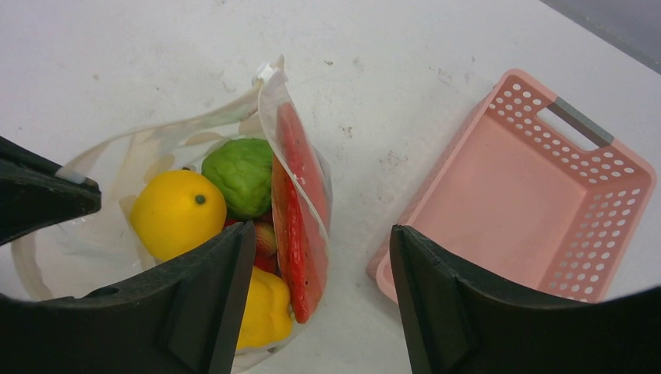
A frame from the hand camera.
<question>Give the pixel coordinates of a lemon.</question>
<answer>(178, 213)</answer>
